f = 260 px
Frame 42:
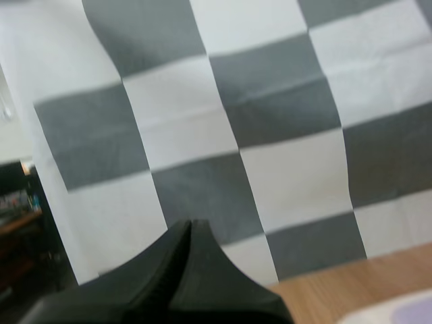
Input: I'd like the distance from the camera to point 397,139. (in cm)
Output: Along the camera's viewing axis, point 397,139 is 39.0 cm out.
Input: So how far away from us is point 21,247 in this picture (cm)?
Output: The z-distance from the camera to point 21,247 is 282.6 cm.
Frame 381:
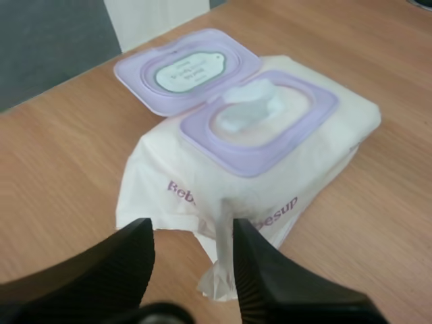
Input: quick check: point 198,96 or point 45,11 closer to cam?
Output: Out of point 198,96 and point 45,11, closest to the camera is point 198,96.
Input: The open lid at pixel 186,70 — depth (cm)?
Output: From the lens, the open lid at pixel 186,70 is about 20.7 cm away.
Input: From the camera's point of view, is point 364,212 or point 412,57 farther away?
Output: Of point 412,57 and point 364,212, the camera is farther from point 412,57.
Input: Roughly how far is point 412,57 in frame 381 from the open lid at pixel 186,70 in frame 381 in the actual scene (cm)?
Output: The real-world distance between point 412,57 in frame 381 and the open lid at pixel 186,70 in frame 381 is approximately 33.6 cm.
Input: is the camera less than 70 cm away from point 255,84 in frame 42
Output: Yes
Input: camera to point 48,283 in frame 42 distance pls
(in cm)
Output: Along the camera's viewing axis, point 48,283 in frame 42 is 284.3 cm out.
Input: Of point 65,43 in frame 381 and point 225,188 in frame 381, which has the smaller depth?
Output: Looking at point 65,43 in frame 381 and point 225,188 in frame 381, the camera sits closer to point 225,188 in frame 381.
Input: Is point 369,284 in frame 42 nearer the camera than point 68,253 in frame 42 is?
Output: Yes
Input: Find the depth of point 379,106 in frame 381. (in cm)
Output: The camera is separated from point 379,106 in frame 381 by 30.1 cm.
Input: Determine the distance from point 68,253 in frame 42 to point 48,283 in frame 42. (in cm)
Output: The distance of point 68,253 in frame 42 from point 48,283 in frame 42 is about 309.3 cm.
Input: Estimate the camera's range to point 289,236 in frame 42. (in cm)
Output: The camera sees point 289,236 in frame 42 at a depth of 45.2 cm.
